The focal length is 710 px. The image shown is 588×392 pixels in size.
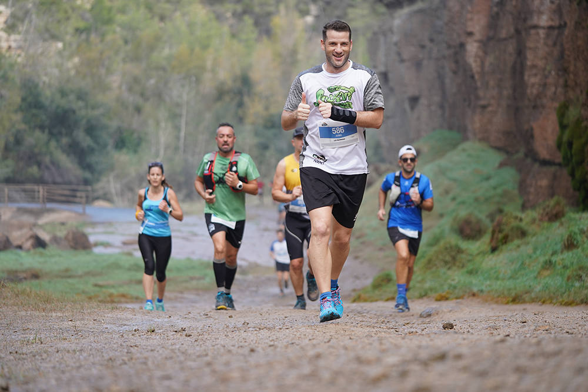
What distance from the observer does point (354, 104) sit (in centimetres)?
612

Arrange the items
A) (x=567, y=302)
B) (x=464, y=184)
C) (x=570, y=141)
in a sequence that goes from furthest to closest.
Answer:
(x=464, y=184) → (x=570, y=141) → (x=567, y=302)

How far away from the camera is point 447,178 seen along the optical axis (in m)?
21.5

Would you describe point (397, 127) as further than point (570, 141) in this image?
Yes

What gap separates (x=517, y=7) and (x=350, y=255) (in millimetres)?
8269

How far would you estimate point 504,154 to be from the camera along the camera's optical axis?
2094cm

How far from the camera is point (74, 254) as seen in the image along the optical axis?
19.1 meters

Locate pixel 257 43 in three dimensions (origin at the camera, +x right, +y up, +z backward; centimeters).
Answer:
(-304, 1279, -5978)

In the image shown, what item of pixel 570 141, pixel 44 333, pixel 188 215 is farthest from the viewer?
pixel 188 215

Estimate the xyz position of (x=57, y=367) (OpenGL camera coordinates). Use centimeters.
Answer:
(-132, -96, -397)

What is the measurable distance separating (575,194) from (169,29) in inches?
1691

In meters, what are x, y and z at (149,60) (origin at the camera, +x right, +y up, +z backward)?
(-9.15, 8.58, -44.94)

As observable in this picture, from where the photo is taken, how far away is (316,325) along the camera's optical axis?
5.70 metres

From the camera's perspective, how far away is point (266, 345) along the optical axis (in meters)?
4.27

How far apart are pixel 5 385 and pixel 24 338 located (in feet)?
8.19

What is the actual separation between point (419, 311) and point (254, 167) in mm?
2844

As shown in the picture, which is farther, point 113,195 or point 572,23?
point 113,195

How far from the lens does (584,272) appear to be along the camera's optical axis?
29.6 ft

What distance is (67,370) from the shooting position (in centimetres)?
379

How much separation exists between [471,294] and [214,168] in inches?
178

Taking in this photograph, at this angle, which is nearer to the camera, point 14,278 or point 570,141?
point 570,141

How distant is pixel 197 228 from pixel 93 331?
19227mm

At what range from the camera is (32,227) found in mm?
19047
